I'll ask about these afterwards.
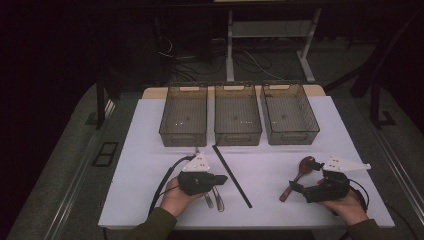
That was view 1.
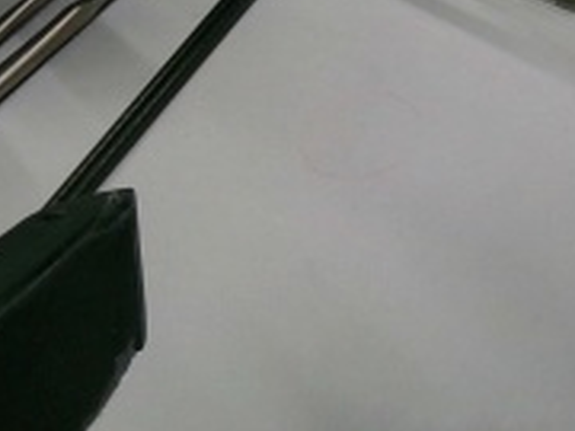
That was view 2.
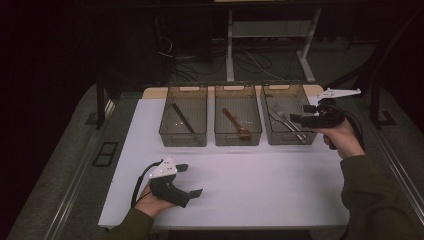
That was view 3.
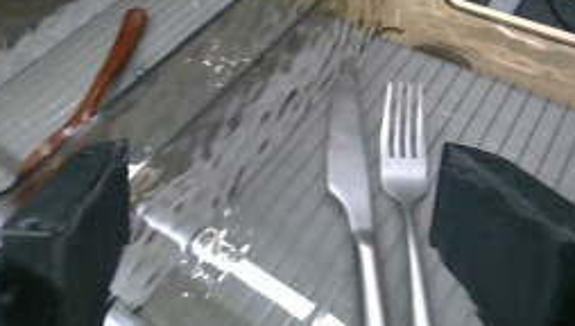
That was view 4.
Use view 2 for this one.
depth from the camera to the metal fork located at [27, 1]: 32 centimetres.
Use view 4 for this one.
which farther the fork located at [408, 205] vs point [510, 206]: The fork located at [408, 205].
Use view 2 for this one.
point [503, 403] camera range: 15 centimetres.
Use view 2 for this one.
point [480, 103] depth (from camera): 21 centimetres.
